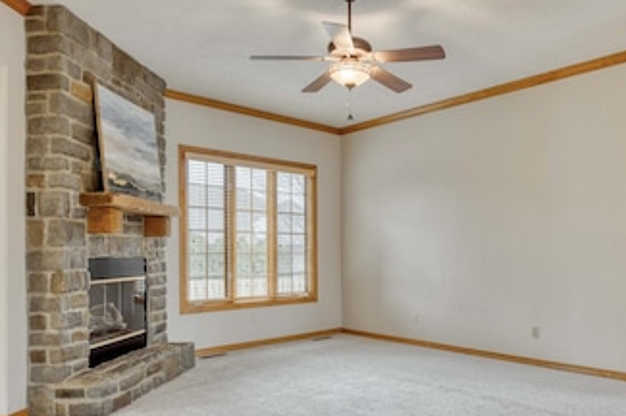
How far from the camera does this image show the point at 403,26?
14.1 ft

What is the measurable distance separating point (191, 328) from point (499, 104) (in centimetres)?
424

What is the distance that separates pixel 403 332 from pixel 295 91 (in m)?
3.23

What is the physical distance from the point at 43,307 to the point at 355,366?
9.15 ft

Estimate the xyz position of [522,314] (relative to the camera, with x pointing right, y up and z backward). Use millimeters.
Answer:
(2239, -1140, -5320)

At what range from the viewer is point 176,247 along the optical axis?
6197 mm

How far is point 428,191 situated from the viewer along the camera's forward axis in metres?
6.49

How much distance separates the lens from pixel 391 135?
704cm

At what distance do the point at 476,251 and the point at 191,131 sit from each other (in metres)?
3.52

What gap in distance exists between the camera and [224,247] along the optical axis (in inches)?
264

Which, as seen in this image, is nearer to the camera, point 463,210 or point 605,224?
point 605,224

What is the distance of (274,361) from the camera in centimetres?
576

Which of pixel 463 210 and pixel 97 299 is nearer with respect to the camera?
pixel 97 299

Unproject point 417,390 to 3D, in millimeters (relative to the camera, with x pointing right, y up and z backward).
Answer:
(905, -1571, -4385)

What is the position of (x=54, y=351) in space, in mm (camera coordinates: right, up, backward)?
(-1856, -1078, -4182)

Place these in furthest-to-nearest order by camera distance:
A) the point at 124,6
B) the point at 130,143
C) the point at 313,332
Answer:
the point at 313,332
the point at 130,143
the point at 124,6

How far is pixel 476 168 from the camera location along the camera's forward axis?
5932 millimetres

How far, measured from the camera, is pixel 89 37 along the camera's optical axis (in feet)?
15.5

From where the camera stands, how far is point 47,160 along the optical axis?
4304mm

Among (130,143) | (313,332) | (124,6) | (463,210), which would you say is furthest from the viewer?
(313,332)

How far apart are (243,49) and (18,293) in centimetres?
264

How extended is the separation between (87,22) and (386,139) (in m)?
3.72
